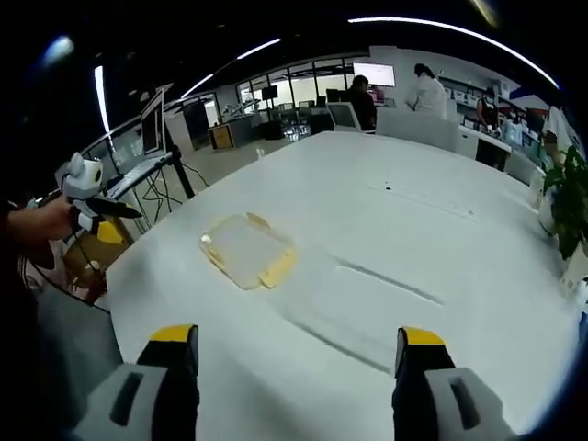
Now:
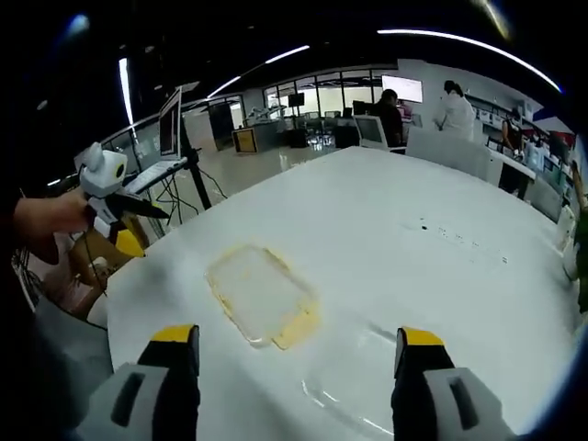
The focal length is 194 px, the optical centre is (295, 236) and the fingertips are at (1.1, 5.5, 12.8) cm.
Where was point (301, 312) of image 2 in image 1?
[282, 255]
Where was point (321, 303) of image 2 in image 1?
[298, 247]
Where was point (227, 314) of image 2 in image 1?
[220, 268]
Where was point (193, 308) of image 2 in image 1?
[190, 272]
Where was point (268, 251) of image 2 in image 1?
[253, 215]
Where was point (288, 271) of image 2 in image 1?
[270, 230]
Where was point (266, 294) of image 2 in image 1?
[253, 248]
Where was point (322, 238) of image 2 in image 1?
[299, 202]
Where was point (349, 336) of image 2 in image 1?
[325, 269]
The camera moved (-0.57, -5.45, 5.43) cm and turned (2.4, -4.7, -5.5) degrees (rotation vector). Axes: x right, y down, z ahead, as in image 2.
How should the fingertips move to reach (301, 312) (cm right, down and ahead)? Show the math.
In image 1: (282, 255)
Lens distortion: too large to triangulate
Estimated depth ≈ 23.2 cm
Right of the camera ≈ 0.7 cm
Down from the camera ≈ 9.6 cm
Offset = (right, down, depth) − fingertips = (0.7, 9.6, 23.2) − (1.1, 5.5, 12.8) = (-0.4, 4.1, 10.4) cm
Between the fingers? no
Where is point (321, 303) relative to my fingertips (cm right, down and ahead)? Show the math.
In image 1: (298, 247)
Lens distortion: small
Without the rotation = (298, 247) rotated by (-2.4, 4.7, 5.5) degrees = (313, 256)
Disparity in y = 256 − 303 = -47 px
Pixels from centre = 256 − 236 = 20 px
Depth = (focal length × move down − pixels from centre × move ahead) ÷ disparity = (194 × (-5.45) − 20 × 5.43) ÷ (-47) = (-1057.3 − 108.6) ÷ (-47) = -1165.9 ÷ (-47) = 24.8 cm
Right of the camera ≈ 3.4 cm
Down from the camera ≈ 9.1 cm
Offset = (right, down, depth) − fingertips = (3.4, 9.1, 24.8) − (1.1, 5.5, 12.8) = (2.3, 3.6, 12.0) cm
Between the fingers? no
